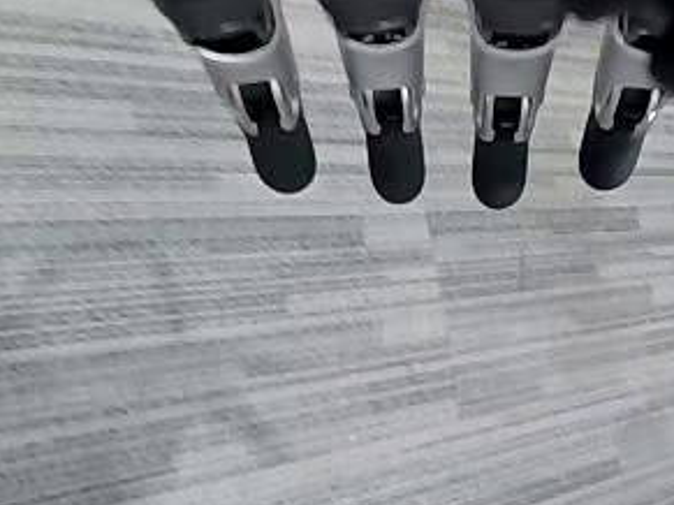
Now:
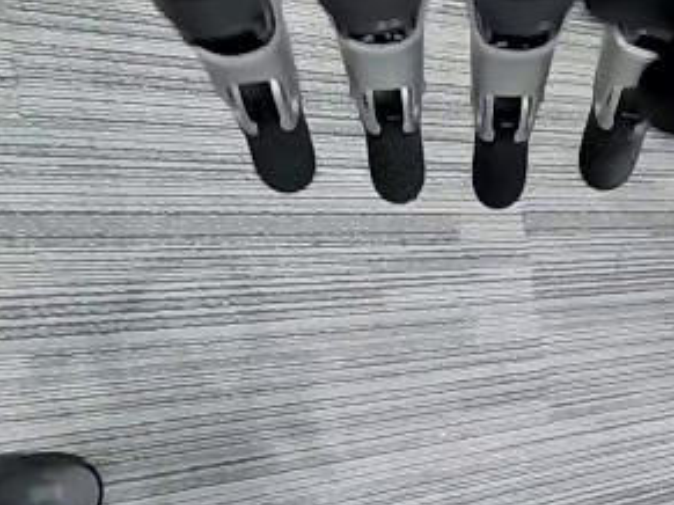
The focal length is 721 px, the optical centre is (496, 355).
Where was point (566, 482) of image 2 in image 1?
[478, 478]
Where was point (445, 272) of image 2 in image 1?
[350, 275]
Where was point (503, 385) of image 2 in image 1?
[412, 386]
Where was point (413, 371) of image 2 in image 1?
[319, 377]
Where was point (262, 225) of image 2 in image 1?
[153, 233]
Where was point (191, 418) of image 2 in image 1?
[80, 437]
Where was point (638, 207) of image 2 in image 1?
[538, 206]
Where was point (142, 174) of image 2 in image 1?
[16, 183]
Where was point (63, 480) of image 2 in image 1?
out of view
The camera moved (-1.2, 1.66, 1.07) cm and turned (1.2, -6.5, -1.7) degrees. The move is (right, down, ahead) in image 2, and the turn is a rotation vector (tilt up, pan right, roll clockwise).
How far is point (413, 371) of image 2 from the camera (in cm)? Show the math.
In image 1: (319, 377)
Lens distortion: small
Without the rotation = (319, 377) rotated by (-1.2, 6.5, 1.7) degrees = (403, 388)
Parallax in y = 388 − 371 = 17 px
Pixels from centre = 388 − 355 = 33 px
Depth = (focal length × move down − pixels from centre × move ahead) ÷ parallax = (721 × 1.66 − 33 × 1.07) ÷ 17 = (1196.86 − 35.31) ÷ 17 = 1161.55 ÷ 17 = 68.3 cm
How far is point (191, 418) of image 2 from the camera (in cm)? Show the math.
In image 1: (80, 437)
Lens distortion: small
Without the rotation = (80, 437) rotated by (-1.2, 6.5, 1.7) degrees = (180, 437)
Parallax in y = 437 − 418 = 19 px
Pixels from centre = 437 − 355 = 82 px
Depth = (focal length × move down − pixels from centre × move ahead) ÷ parallax = (721 × 1.66 − 82 × 1.07) ÷ 19 = (1196.86 − 87.74) ÷ 19 = 1109.12 ÷ 19 = 58.4 cm
